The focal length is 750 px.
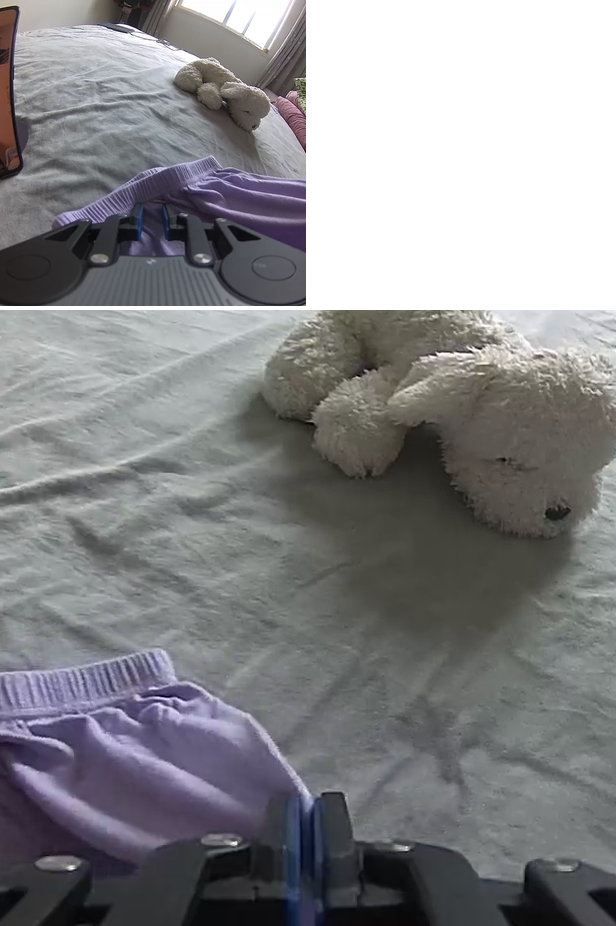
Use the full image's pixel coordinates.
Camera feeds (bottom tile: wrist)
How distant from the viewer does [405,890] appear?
92 millimetres

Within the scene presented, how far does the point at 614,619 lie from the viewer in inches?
17.43

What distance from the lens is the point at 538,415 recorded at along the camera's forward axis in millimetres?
442

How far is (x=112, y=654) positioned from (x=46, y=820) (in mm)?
123

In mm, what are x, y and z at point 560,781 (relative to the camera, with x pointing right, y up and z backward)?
(124, -80, -350)

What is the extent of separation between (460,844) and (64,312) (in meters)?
0.623

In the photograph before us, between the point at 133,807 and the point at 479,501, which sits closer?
the point at 133,807

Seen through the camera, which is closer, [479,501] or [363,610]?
[363,610]

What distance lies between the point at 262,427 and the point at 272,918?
0.489 metres

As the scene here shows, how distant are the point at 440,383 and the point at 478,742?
23.1 cm

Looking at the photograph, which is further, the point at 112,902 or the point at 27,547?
the point at 27,547

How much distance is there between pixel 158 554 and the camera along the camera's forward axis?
43.1 centimetres

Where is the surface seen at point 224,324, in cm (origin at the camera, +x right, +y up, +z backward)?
(-8.0, 28.1, -68.0)

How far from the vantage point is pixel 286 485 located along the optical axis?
497 millimetres

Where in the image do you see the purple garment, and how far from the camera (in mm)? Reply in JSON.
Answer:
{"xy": [120, 765], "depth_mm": 257}

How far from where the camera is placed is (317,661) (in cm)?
38.6

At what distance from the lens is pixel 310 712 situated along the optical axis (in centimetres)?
36.3

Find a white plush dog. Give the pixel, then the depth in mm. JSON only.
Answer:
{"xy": [464, 401], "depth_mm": 453}

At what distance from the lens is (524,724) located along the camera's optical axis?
0.375m
